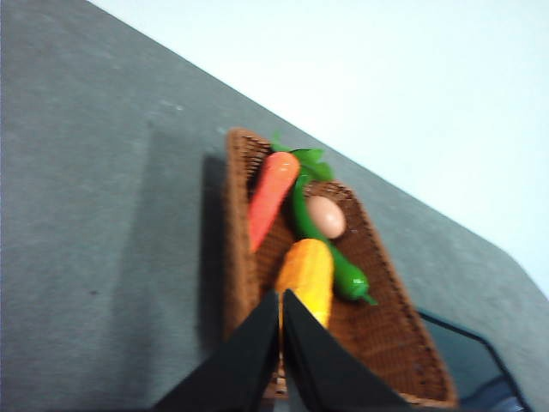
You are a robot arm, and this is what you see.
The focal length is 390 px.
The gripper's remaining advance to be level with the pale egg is 0.31 m.
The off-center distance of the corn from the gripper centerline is 0.02 m right.
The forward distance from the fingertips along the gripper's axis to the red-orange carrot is 0.26 m.
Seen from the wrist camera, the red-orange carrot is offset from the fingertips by 0.01 m left.
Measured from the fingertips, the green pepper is 0.28 m away.
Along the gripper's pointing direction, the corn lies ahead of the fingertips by 0.17 m.
